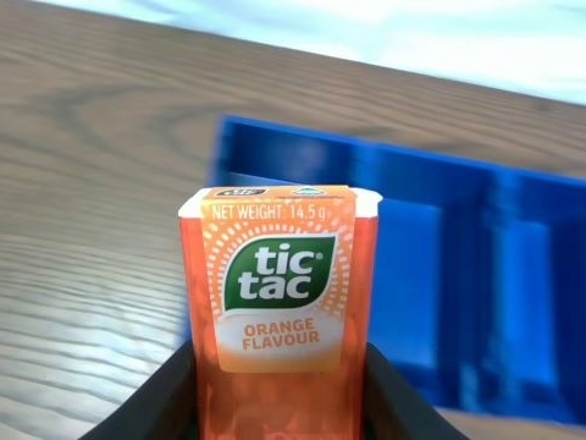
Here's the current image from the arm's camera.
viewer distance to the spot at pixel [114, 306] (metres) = 0.290
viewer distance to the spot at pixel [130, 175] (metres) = 0.317
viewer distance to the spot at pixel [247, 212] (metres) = 0.073
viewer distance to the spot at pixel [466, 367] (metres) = 0.286
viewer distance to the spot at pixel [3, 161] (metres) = 0.300
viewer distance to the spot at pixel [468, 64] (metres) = 0.373
